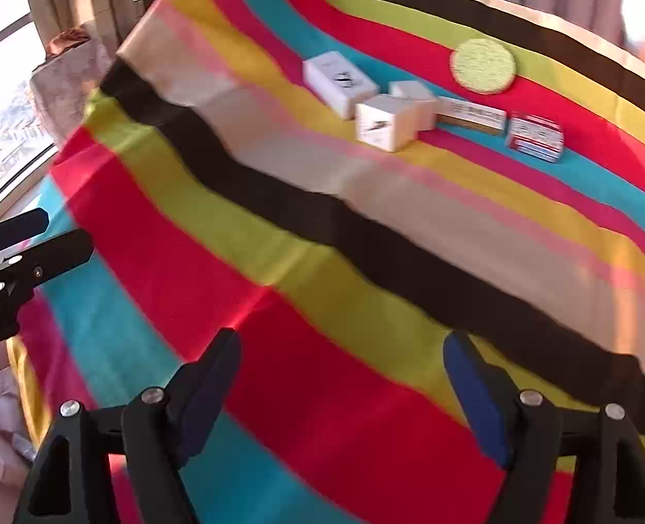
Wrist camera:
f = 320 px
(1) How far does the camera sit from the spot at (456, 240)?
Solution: 19.2 centimeters
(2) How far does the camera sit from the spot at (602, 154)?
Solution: 24.1 centimeters
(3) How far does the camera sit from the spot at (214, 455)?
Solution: 12.1 centimeters
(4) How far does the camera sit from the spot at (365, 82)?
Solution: 28.5 centimeters
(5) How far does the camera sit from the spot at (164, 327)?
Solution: 16.7 centimeters
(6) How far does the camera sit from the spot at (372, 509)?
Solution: 10.3 centimeters
